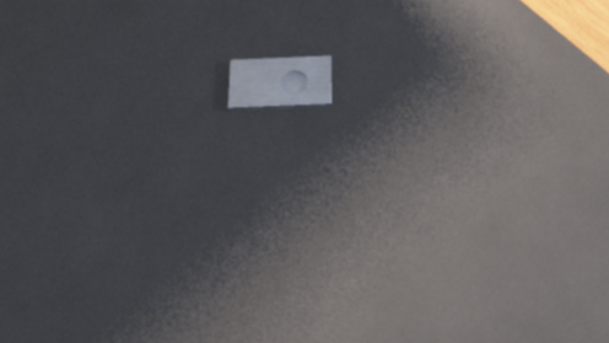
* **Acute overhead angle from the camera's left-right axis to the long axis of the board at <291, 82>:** 0 deg
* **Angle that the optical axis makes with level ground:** 68 deg
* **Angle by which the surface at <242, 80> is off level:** 0 deg
